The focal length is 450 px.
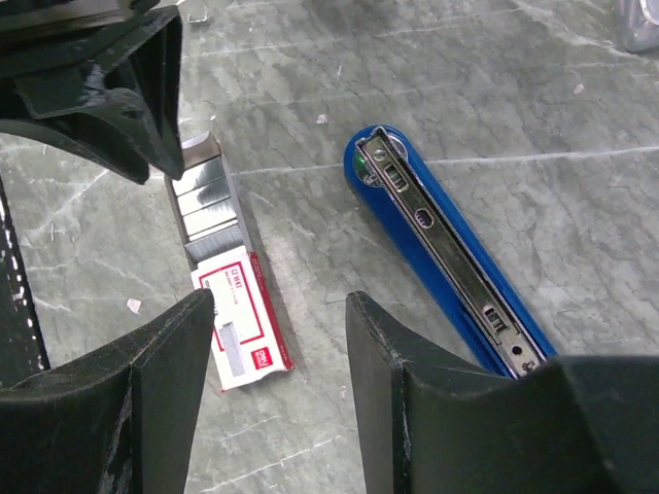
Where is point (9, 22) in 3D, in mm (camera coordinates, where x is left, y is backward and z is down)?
(84, -110, -59)

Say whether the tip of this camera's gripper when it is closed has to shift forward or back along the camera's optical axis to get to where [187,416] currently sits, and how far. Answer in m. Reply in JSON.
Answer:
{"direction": "back", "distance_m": 0.036}

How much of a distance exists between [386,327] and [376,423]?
0.023 m

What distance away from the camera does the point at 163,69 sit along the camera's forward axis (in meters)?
0.189

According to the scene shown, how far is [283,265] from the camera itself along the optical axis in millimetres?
253

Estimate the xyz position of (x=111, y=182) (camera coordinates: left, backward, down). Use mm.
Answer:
(142, -280, -42)

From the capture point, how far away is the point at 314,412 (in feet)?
0.798

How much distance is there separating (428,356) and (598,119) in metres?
0.198

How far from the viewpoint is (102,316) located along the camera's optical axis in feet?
0.895

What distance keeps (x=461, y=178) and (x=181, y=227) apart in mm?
160

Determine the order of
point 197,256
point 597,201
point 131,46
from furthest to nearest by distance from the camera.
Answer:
point 197,256 > point 597,201 > point 131,46

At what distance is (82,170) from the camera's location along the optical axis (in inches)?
11.20

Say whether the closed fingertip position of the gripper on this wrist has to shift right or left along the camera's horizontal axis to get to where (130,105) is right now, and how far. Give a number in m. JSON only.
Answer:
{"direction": "left", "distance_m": 0.052}

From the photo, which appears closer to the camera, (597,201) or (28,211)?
(597,201)

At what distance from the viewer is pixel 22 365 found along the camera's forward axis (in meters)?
0.280

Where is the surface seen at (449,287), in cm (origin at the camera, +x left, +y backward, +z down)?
(-5.8, -22.5, 2.0)

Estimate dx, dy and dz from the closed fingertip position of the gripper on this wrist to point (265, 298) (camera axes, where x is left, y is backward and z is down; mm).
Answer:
(18, -93, 10)

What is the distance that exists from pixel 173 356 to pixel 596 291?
20.4 cm

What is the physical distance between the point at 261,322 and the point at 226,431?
0.235 ft

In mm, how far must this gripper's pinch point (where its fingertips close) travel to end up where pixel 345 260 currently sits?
102

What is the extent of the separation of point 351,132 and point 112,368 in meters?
0.201

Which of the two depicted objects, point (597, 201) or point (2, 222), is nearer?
point (597, 201)

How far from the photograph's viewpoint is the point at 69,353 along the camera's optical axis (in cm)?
27.5

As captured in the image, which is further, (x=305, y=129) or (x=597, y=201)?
(x=305, y=129)

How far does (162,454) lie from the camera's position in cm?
9.0

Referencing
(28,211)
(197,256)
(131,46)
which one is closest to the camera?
(131,46)

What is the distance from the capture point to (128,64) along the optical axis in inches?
5.79
